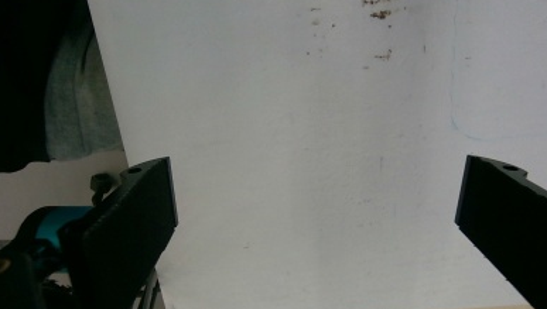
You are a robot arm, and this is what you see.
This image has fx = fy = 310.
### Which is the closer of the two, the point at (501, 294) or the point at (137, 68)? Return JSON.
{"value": "point at (137, 68)"}

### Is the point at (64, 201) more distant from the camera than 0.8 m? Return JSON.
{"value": true}

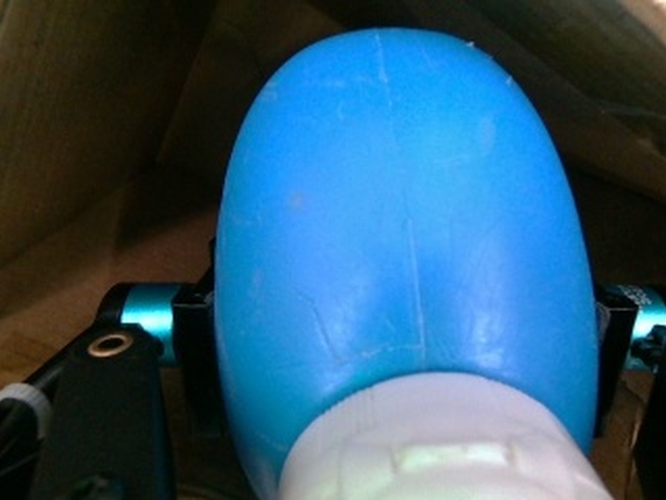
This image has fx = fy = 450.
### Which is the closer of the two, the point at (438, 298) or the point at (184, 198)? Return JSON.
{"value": "point at (438, 298)"}

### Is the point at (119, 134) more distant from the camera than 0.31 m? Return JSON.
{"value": false}

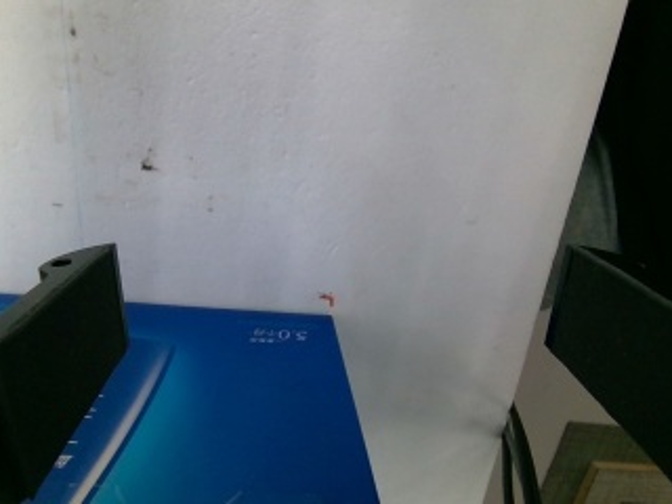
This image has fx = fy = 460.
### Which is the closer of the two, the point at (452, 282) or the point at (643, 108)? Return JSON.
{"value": "point at (452, 282)"}

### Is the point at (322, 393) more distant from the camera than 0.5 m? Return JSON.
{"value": false}

